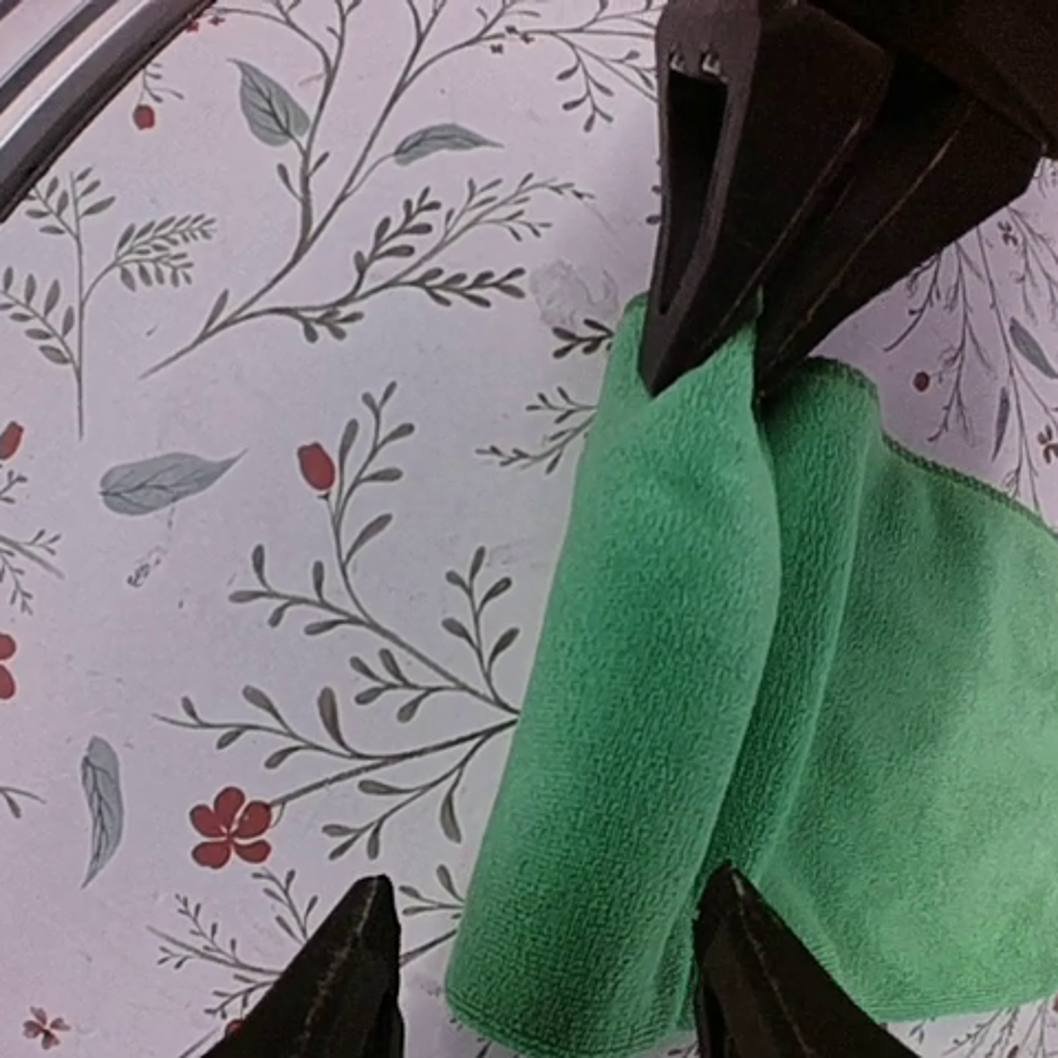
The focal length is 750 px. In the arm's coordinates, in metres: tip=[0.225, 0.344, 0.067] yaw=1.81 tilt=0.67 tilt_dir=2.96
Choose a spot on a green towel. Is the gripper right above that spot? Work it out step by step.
Green towel: pixel (816, 673)
Spot straight below the gripper: (506, 866)
Error right in the image ≈ 0.068 m
Error up in the image ≈ 0.029 m
Image right, in the arm's axes = (cos(yaw), sin(yaw)) = (cos(1.81), sin(1.81)) = (-0.237, 0.972)
Image up, in the arm's axes = (-sin(yaw), cos(yaw)) = (-0.972, -0.237)
Move = error right * image right + error up * image up = 0.068 * (-0.237, 0.972) + 0.029 * (-0.972, -0.237) = (-0.044, 0.059) m
Target = tip + move = (0.225, 0.344) + (-0.044, 0.059) = (0.181, 0.403) m
Distance to move = sqrt((-0.044)^2 + 0.059^2) = 0.074 m
Lined up (within 0.02 m)? 0.074 >= 0.02, so no
